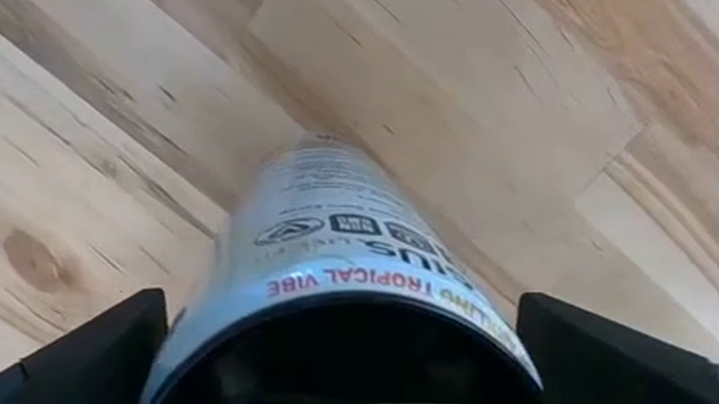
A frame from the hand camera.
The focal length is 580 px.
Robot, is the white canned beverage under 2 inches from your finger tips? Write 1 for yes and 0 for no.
1
